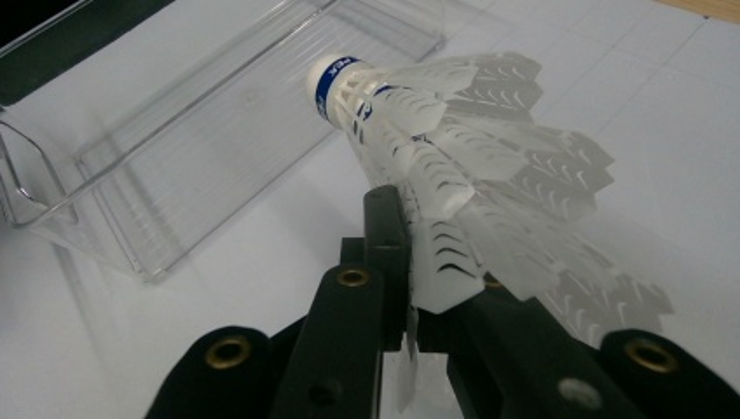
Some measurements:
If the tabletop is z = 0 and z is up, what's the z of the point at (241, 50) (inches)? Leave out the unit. 0.0
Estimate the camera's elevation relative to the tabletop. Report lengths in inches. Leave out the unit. 7.1
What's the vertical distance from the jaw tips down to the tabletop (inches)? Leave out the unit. 3.1
